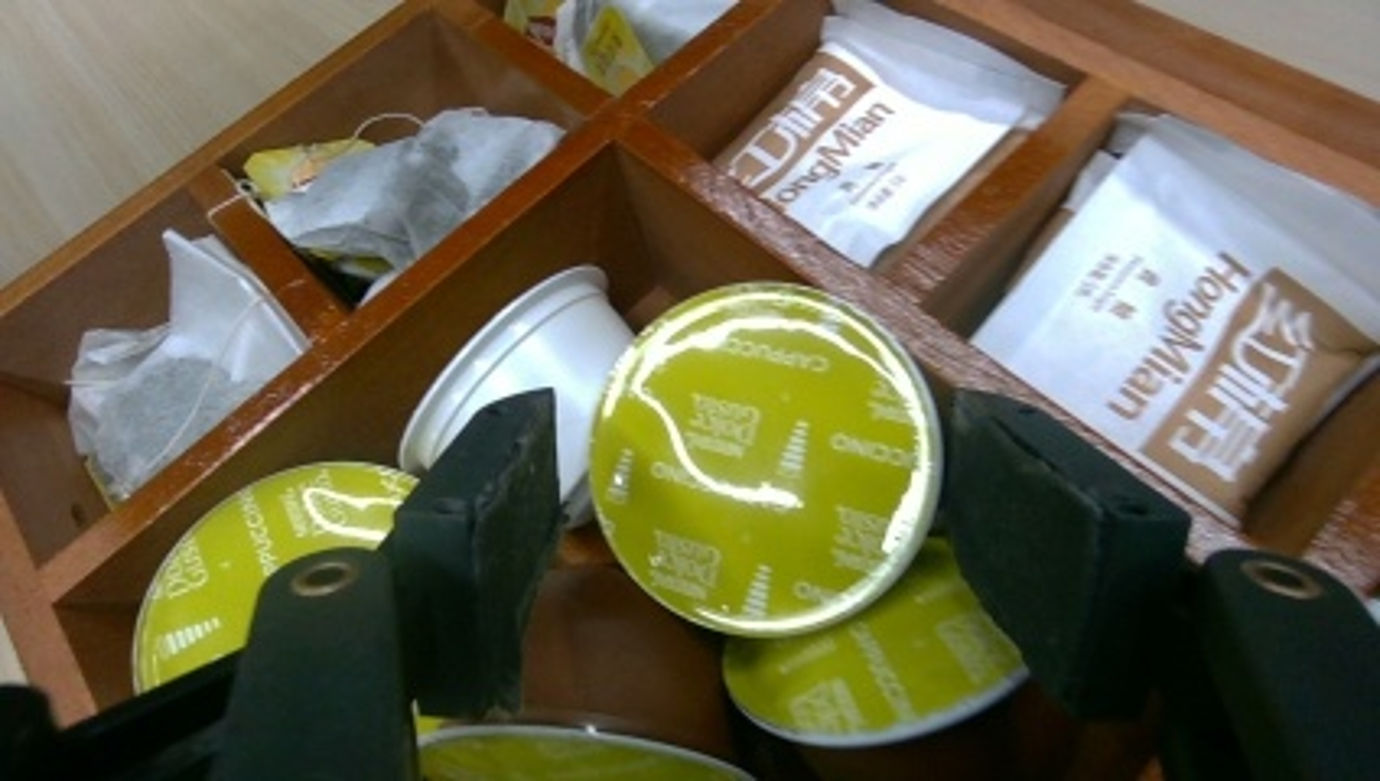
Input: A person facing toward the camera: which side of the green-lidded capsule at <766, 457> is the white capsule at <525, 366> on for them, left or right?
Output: right
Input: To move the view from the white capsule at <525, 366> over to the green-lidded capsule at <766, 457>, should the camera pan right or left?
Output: right
